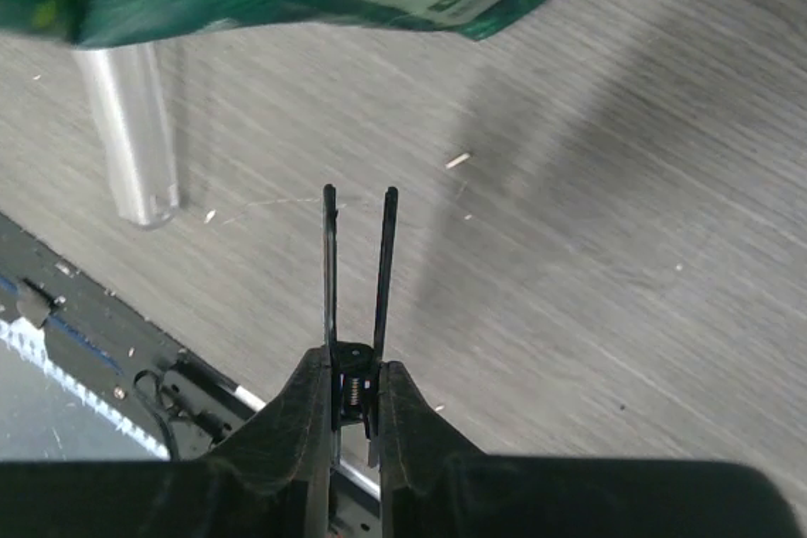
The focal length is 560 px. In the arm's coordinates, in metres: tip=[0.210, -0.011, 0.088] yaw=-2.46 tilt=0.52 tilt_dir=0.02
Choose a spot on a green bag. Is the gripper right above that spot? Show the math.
Green bag: at (87, 3)
Going straight down, the gripper lands at: (452, 239)
Error right in the picture ≈ -0.044 m
Error up in the picture ≈ 0.087 m
Picture right, in the arm's axes = (cos(yaw), sin(yaw)) = (cos(-2.46), sin(-2.46)) = (-0.777, -0.630)
Picture up, in the arm's axes = (-sin(yaw), cos(yaw)) = (0.630, -0.777)
Move = error right * picture right + error up * picture up = -0.044 * (-0.777, -0.630) + 0.087 * (0.630, -0.777) = (0.089, -0.040) m
Target = tip + move = (0.210, -0.011) + (0.089, -0.040) = (0.299, -0.051) m
Distance to move = sqrt(0.089^2 + (-0.040)^2) = 0.098 m
Lined up (within 0.02 m)? 0.098 >= 0.02, so no
